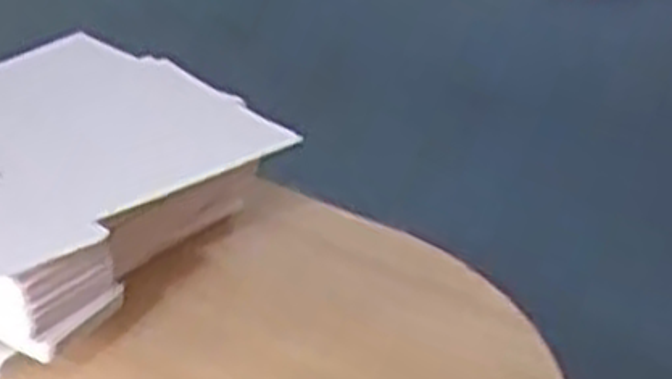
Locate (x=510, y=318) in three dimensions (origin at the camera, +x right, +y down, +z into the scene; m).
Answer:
(0.088, 0.065, 0.590)

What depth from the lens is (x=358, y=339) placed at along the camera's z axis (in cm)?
55.9

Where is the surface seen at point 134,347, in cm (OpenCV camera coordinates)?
(-9.7, 7.6, 54.7)

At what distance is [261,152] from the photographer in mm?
599

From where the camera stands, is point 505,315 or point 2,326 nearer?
point 2,326

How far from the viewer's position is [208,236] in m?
0.620

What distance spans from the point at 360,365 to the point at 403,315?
4.5 centimetres

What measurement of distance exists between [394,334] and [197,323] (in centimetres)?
9.7

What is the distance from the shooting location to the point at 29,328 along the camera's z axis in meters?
0.502

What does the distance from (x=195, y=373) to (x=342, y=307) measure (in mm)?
86

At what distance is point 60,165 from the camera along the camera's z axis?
62.6 cm

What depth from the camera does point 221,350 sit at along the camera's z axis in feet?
1.809

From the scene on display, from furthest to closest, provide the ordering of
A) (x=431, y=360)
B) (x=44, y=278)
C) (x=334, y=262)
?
(x=334, y=262) > (x=431, y=360) > (x=44, y=278)

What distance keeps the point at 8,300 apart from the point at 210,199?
0.501ft

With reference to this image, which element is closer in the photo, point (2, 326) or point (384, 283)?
point (2, 326)

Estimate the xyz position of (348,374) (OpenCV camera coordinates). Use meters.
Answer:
(0.006, 0.087, 0.538)

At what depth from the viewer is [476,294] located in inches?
23.62

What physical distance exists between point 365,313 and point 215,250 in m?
0.092

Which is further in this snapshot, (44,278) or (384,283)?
(384,283)

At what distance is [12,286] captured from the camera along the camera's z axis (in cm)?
49.2

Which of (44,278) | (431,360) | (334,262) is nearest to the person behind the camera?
(44,278)

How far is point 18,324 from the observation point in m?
0.504
